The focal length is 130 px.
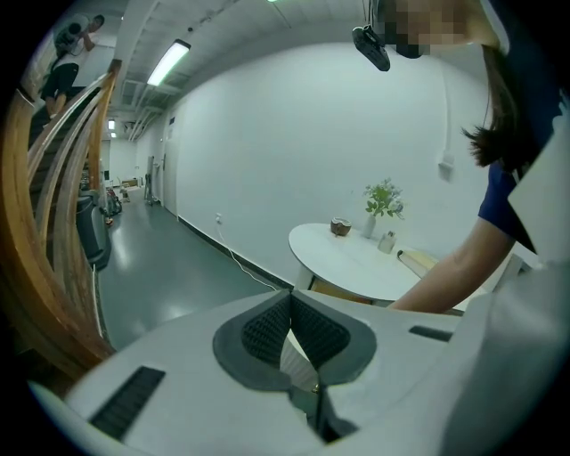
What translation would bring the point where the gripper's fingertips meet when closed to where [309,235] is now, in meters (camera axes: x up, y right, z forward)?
(0.012, 0.085, 0.446)

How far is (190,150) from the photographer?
1450 mm

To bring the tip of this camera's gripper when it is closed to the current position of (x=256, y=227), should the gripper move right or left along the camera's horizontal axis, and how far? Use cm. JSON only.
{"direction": "left", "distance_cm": 28.5}

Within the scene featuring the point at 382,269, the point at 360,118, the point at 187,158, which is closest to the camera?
the point at 382,269

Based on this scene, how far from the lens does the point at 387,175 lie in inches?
25.50

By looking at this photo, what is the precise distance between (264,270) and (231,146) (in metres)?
1.23

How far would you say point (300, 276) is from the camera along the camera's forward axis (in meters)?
0.54

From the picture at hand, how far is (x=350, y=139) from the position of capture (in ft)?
2.27

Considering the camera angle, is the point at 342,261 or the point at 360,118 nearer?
the point at 342,261

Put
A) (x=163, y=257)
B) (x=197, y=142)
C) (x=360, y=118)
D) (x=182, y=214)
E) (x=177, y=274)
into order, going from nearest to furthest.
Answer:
(x=360, y=118)
(x=177, y=274)
(x=163, y=257)
(x=197, y=142)
(x=182, y=214)

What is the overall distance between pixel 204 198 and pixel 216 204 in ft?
0.89

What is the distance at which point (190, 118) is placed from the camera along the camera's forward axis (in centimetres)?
136.3

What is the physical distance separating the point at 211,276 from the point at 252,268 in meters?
0.41

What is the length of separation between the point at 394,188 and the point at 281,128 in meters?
0.84

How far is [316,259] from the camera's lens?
39.2 cm

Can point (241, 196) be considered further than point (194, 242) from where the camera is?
No

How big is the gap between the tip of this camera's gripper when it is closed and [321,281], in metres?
0.41

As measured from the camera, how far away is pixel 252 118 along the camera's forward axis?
94.4 cm

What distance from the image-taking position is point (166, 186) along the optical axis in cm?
207.5

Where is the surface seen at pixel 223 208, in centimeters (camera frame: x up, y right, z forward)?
(17.7, -66.1, 132.2)

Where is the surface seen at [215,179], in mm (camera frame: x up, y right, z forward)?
(498, -774, 1298)

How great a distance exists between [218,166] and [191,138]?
825mm

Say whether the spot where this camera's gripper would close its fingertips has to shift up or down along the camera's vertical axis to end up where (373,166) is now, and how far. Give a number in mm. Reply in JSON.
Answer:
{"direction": "up", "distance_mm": 400}

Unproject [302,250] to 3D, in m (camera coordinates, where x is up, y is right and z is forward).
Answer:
(-0.081, 0.049, 0.427)

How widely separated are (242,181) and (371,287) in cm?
117.3

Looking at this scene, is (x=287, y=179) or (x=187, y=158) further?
(x=187, y=158)

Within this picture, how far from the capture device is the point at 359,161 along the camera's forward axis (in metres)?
0.70
